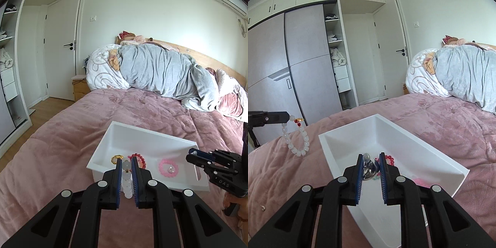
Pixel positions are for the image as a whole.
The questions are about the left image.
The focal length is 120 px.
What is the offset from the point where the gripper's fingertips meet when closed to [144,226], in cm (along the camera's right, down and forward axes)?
(4.6, 19.4, 6.5)

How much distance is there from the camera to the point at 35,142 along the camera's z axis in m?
0.32

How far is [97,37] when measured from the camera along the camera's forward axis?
1.28 meters

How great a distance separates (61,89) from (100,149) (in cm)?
205.9

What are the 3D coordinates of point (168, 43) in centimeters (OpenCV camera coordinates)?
(52.1, -97.6, 109.0)

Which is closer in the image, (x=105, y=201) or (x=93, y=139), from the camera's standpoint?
(x=105, y=201)

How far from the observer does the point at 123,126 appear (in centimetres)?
35.2

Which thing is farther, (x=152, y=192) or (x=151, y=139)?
(x=151, y=139)

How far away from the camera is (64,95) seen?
6.372 ft

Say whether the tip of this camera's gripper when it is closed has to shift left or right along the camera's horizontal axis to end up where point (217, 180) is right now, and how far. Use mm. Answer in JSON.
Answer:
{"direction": "right", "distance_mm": 146}

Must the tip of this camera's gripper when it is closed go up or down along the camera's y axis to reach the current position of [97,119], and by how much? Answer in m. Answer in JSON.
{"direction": "up", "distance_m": 0.065}

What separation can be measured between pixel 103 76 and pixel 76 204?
85.7 cm

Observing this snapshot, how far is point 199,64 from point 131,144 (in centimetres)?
142.0

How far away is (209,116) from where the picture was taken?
0.67m

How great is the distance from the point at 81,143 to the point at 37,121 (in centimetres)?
150.3

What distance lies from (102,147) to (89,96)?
1.537ft

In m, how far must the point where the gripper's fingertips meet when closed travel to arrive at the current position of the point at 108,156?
0.25

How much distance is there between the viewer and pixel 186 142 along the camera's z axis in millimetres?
330

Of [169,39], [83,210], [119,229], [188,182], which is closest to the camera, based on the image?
[83,210]

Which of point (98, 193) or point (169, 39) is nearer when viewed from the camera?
point (98, 193)

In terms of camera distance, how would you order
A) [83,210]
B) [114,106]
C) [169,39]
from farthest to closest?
[169,39], [114,106], [83,210]

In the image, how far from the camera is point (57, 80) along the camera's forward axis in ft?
5.88

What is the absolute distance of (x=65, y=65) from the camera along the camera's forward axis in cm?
158.7

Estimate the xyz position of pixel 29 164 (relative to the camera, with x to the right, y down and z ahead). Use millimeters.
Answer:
(-289, 118, 255)

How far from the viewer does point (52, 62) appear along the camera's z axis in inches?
62.77

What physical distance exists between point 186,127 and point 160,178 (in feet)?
1.24

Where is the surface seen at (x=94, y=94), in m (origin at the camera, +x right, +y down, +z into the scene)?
(-0.192, -0.189, 0.720)
